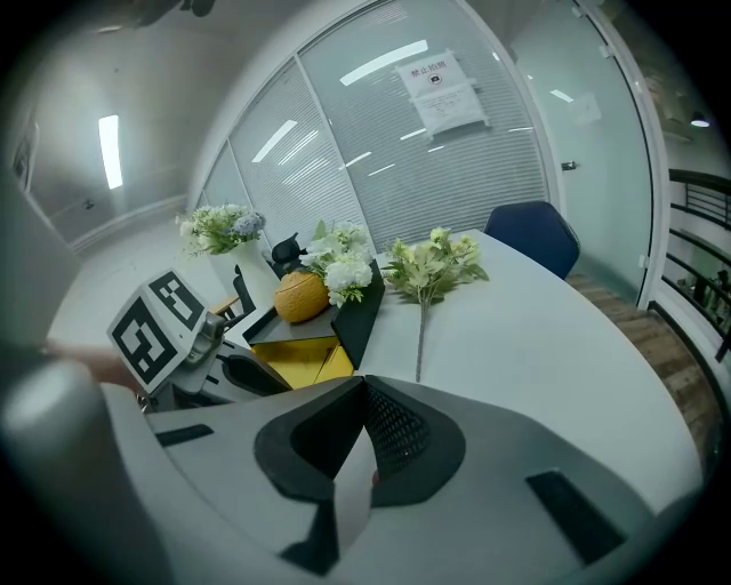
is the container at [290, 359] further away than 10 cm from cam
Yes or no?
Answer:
yes
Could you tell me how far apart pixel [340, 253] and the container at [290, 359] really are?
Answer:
Straight line: 20.5 cm.
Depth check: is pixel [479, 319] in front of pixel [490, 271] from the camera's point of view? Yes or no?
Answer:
yes
